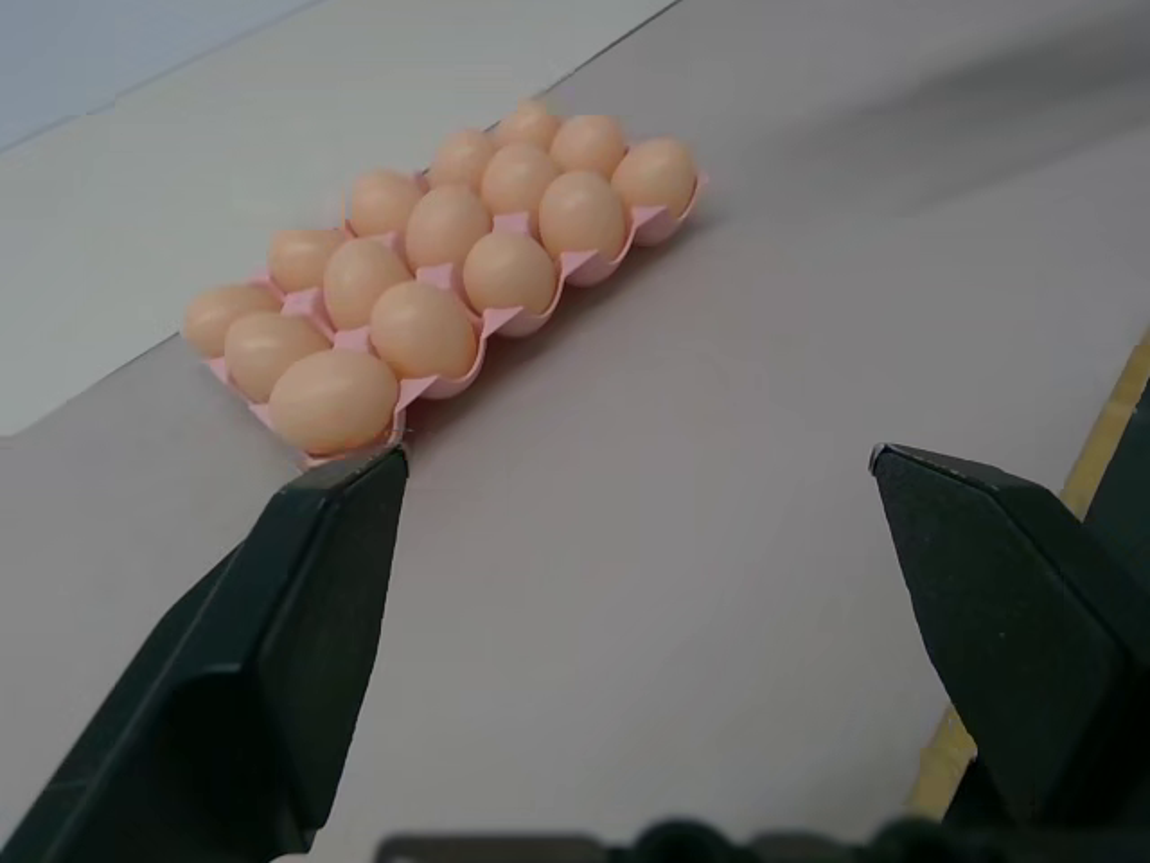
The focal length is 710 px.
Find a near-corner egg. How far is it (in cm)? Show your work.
Location: (365, 268)
Edge pixels: (327, 312), (388, 248)
Span in the image = √((388 − 327)² + (312 − 248)²) = 88 px
True span ≈ 3.8 cm
Distance from the camera = focal length × true span / span in the image = 710 × 3.8 / 88 = 30.7 cm
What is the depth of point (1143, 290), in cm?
27.9
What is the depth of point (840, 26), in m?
0.475
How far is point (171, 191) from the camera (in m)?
0.486
